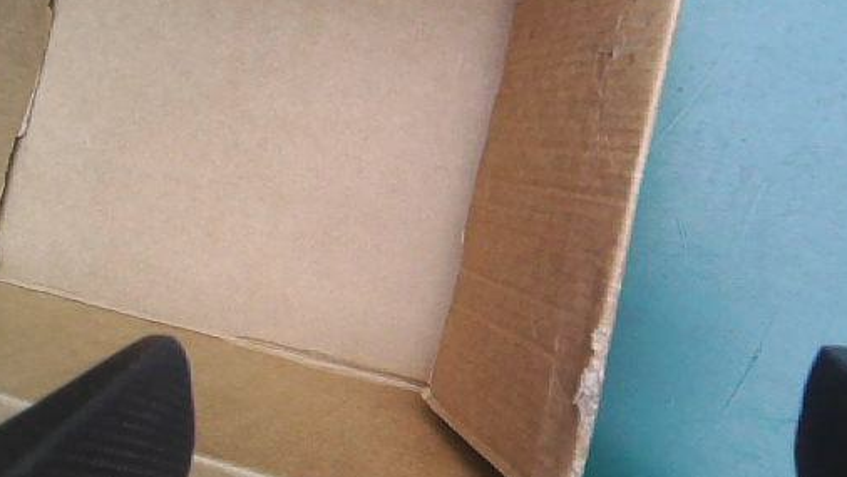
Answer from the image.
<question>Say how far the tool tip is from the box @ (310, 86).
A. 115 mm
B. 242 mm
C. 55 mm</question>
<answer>B. 242 mm</answer>
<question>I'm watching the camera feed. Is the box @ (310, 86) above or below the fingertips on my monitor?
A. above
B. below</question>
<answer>A. above</answer>
